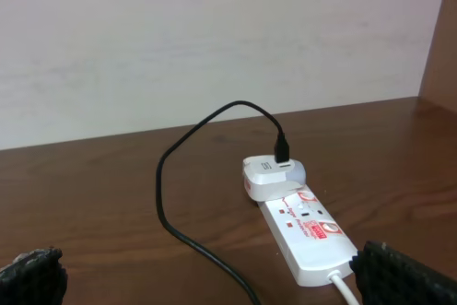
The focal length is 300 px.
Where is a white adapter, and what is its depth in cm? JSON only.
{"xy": [274, 180], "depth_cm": 33.4}
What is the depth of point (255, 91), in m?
0.591
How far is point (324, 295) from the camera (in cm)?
26.5
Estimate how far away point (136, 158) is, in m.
0.514
